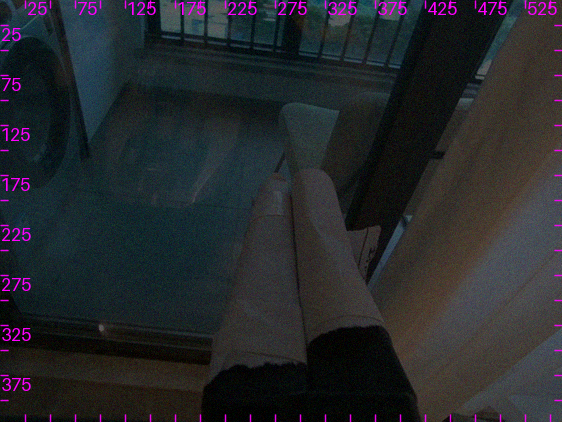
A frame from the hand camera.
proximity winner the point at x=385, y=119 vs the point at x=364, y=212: the point at x=385, y=119
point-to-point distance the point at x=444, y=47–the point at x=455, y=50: 26mm
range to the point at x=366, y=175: 1034mm
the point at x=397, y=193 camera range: 1038mm
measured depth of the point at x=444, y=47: 828mm
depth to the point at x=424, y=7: 797mm
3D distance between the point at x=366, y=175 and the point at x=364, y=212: 109mm
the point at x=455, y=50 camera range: 831mm
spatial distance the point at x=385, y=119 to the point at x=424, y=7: 240mm
